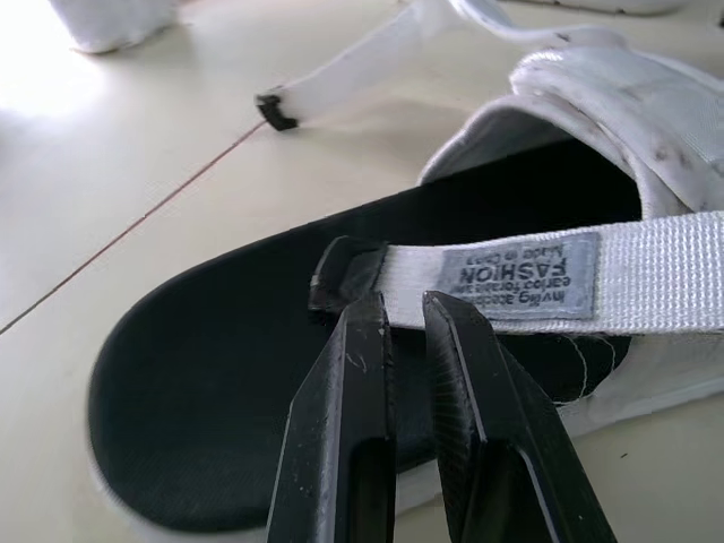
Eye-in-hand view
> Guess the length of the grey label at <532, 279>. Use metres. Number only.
0.036
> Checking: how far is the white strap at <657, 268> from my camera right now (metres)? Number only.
0.088
